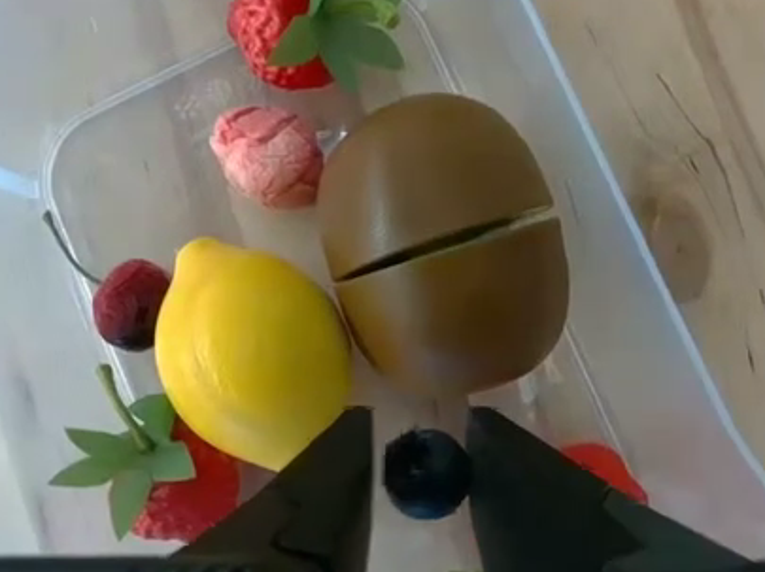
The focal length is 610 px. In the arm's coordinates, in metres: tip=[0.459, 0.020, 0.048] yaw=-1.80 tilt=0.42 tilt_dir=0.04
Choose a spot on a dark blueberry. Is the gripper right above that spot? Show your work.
Dark blueberry: at (427, 476)
Spot straight below the gripper: (431, 439)
Offset right in the image ≈ 0.000 m
Offset up in the image ≈ -0.004 m
Image right, in the arm's axes = (cos(yaw), sin(yaw)) = (cos(-1.80), sin(-1.80)) = (-0.227, -0.974)
Image up, in the arm's axes = (-sin(yaw), cos(yaw)) = (0.974, -0.227)
Move = offset right × image right + offset up × image up = 0.000 × (-0.227, -0.974) + (-0.004) × (0.974, -0.227) = (-0.004, 0.001) m
Goal = tip + move = (0.459, 0.020) + (-0.004, 0.001) = (0.455, 0.021) m
Distance to move = √((-0.004)² + 0.001²) = 0.004 m
Lined up (within 0.02 m)? 0.004 < 0.02, so yes
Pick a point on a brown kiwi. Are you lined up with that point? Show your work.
Brown kiwi: at (446, 242)
Spot straight below the gripper: (431, 439)
Offset right in the image ≈ 0.003 m
Offset up in the image ≈ 0.037 m
Image right, in the arm's axes = (cos(yaw), sin(yaw)) = (cos(-1.80), sin(-1.80)) = (-0.227, -0.974)
Image up, in the arm's axes = (-sin(yaw), cos(yaw)) = (0.974, -0.227)
Move = offset right × image right + offset up × image up = 0.003 × (-0.227, -0.974) + 0.037 × (0.974, -0.227) = (0.035, -0.011) m
Goal = tip + move = (0.459, 0.020) + (0.035, -0.011) = (0.494, 0.009) m
Distance to move = √(0.035² + (-0.011)²) = 0.037 m
Lined up (within 0.02 m)? 0.037 ≥ 0.02, so no
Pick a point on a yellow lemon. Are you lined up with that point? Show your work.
Yellow lemon: at (254, 355)
Spot straight below the gripper: (431, 439)
Offset right in the image ≈ -0.037 m
Offset up in the image ≈ 0.015 m
Image right, in the arm's axes = (cos(yaw), sin(yaw)) = (cos(-1.80), sin(-1.80)) = (-0.227, -0.974)
Image up, in the arm's axes = (-sin(yaw), cos(yaw)) = (0.974, -0.227)
Move = offset right × image right + offset up × image up = -0.037 × (-0.227, -0.974) + 0.015 × (0.974, -0.227) = (0.023, 0.033) m
Goal = tip + move = (0.459, 0.020) + (0.023, 0.033) = (0.482, 0.053) m
Distance to move = √(0.023² + 0.033²) = 0.040 m
Lined up (within 0.02 m)? 0.040 ≥ 0.02, so no
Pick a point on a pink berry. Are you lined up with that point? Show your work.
Pink berry: at (267, 153)
Spot straight below the gripper: (431, 439)
Offset right in the image ≈ -0.039 m
Offset up in the image ≈ 0.063 m
Image right, in the arm's axes = (cos(yaw), sin(yaw)) = (cos(-1.80), sin(-1.80)) = (-0.227, -0.974)
Image up, in the arm's axes = (-sin(yaw), cos(yaw)) = (0.974, -0.227)
Move = offset right × image right + offset up × image up = -0.039 × (-0.227, -0.974) + 0.063 × (0.974, -0.227) = (0.070, 0.024) m
Goal = tip + move = (0.459, 0.020) + (0.070, 0.024) = (0.529, 0.044) m
Distance to move = √(0.070² + 0.024²) = 0.074 m
Lined up (within 0.02 m)? 0.074 ≥ 0.02, so no
